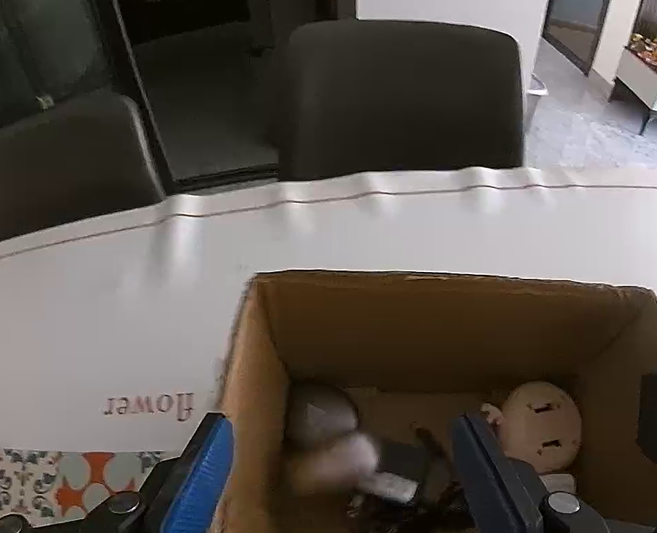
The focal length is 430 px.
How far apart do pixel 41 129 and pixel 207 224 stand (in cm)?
30.4

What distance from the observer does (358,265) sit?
16.38 inches

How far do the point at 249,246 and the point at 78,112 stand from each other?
12.46 inches

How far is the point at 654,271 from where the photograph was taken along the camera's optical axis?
39.3 centimetres

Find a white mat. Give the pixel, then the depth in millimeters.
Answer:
[348,238], 438 millimeters

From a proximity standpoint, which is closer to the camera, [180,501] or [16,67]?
[180,501]

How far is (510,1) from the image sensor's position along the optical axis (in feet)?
3.416

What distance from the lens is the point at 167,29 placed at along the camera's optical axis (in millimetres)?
2664

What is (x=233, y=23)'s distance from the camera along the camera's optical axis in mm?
2747

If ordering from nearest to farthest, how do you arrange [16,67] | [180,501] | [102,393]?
1. [180,501]
2. [102,393]
3. [16,67]

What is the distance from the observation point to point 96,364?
1.190 feet

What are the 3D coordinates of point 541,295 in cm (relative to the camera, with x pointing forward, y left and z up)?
(20.8, -11.5, -1.3)

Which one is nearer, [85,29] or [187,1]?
[85,29]

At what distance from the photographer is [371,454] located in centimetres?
24.0

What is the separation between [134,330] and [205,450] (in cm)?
33.5

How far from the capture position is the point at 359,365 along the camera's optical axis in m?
0.284

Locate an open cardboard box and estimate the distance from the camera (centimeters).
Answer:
[610, 321], 22.1 centimeters

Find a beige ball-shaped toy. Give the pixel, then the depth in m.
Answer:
(544, 424), 0.254 m

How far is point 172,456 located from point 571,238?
0.464 metres

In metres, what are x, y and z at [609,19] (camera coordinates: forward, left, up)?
(1.881, -1.709, 1.615)
